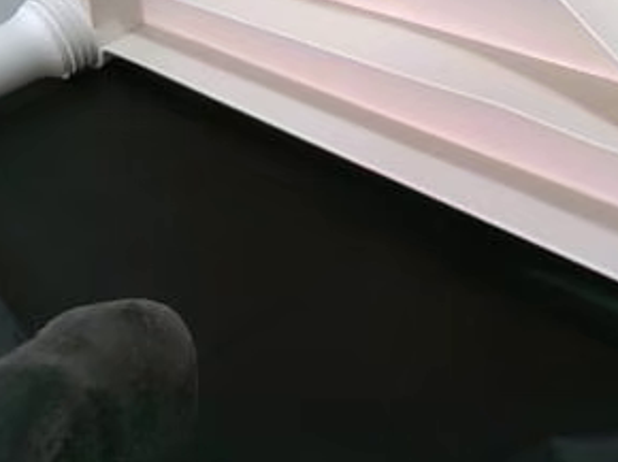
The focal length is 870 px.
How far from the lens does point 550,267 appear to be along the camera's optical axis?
36.5 centimetres

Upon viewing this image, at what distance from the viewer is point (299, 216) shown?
43.4 cm

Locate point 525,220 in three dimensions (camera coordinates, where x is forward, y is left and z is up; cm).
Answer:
(36.9, -9.3, 0.5)

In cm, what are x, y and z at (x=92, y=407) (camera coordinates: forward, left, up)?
(7.5, 1.8, -1.5)

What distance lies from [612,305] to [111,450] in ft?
0.966

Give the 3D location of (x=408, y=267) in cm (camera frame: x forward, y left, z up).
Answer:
(38.5, -4.4, -1.6)

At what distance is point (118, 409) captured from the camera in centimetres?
8.0

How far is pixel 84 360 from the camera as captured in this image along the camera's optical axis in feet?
0.259

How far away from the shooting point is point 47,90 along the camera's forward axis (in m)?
0.618

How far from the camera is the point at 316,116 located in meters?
0.447

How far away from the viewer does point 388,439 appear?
0.315m

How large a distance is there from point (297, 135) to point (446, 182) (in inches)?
4.25

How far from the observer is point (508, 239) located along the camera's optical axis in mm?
384

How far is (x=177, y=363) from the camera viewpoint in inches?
3.85
